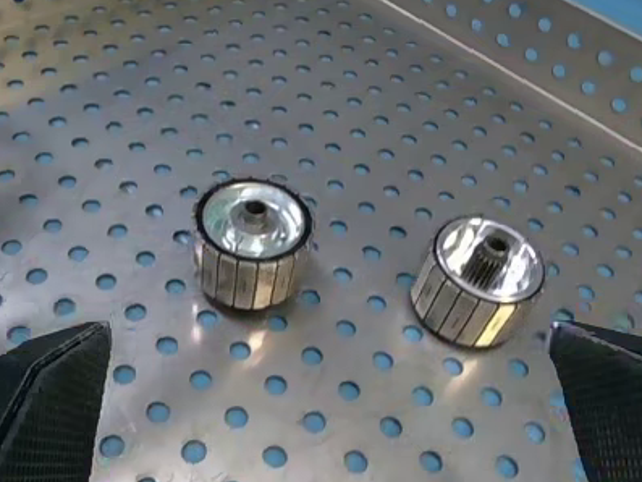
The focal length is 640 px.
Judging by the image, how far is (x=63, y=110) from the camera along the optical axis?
0.825ft

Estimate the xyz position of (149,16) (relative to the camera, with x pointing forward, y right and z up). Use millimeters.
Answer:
(306, -82, 107)

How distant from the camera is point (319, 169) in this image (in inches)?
10.05

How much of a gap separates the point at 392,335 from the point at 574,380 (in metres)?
0.11

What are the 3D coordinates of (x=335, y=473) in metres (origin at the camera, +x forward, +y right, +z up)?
(0.171, 0.004, -0.063)

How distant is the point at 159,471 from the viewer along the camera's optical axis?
0.16 meters

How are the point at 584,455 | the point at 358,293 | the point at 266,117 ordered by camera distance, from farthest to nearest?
the point at 266,117, the point at 358,293, the point at 584,455

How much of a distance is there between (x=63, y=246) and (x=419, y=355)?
0.12m

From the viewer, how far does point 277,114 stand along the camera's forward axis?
27.7 centimetres

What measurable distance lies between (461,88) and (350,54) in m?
0.06

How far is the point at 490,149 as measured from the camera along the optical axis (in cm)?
28.4

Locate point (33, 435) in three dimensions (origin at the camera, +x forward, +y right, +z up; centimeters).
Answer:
(6.6, -3.1, -2.1)

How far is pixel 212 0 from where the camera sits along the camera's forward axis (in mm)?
326

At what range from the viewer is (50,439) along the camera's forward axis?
7.1cm

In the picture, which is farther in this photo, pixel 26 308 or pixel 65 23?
pixel 65 23

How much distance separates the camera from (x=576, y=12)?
12.05 inches

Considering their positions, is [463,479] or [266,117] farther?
[266,117]

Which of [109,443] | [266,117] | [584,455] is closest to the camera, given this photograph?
[584,455]

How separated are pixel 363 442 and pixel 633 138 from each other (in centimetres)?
20.7

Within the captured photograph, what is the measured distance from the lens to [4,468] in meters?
0.06

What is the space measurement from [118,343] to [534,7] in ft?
0.82

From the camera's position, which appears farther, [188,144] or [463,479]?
[188,144]

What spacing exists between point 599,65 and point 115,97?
216 millimetres
